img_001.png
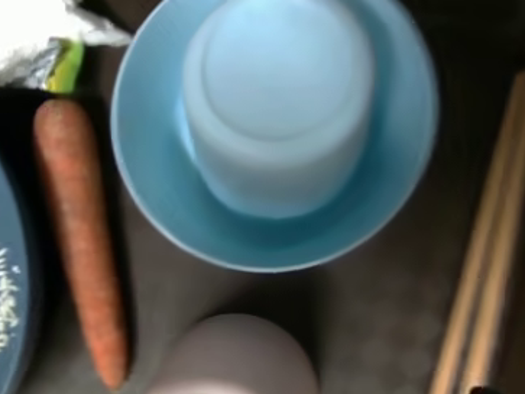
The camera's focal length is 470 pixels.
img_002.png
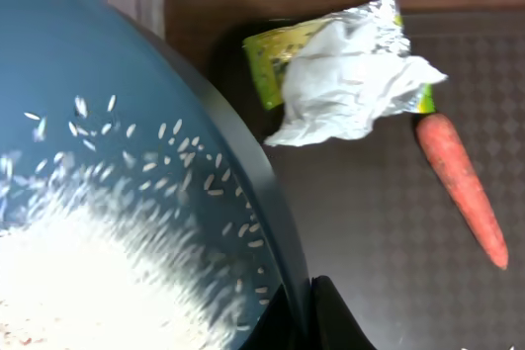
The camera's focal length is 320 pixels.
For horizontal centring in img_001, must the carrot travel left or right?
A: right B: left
A
